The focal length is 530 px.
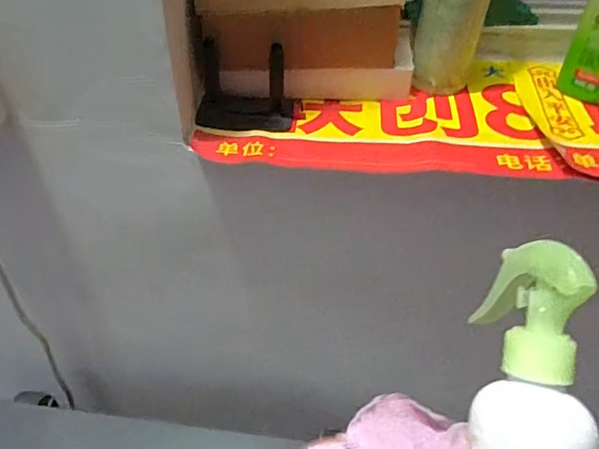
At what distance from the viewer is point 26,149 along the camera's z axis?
474 mm

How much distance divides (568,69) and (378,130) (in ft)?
0.602

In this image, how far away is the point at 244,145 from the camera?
0.460 meters

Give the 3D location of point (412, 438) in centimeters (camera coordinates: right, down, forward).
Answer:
(5.8, 11.1, 28.0)

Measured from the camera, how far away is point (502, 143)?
459 mm

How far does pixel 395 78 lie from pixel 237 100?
0.148 metres

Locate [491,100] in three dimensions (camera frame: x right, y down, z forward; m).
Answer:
(0.176, -0.114, 0.504)

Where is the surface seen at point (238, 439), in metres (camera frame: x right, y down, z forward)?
(-0.072, 0.254, 0.622)

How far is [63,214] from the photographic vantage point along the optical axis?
535 mm

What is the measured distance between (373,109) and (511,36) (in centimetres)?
16.7

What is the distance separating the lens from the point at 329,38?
45.6cm

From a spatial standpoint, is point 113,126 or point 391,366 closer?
point 113,126

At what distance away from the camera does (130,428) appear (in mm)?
618

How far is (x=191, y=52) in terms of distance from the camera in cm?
45.4

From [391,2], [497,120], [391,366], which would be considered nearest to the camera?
[391,2]

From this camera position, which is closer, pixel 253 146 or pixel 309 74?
pixel 253 146

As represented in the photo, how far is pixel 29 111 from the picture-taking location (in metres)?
0.446

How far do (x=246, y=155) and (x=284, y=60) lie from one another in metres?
0.089

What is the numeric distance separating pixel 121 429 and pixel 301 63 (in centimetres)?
46.4

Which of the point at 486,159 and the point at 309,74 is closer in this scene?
the point at 486,159

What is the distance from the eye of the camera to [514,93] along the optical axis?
1.677 feet

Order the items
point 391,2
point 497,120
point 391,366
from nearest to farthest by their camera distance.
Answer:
point 391,2
point 497,120
point 391,366

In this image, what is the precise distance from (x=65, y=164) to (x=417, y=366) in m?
0.473
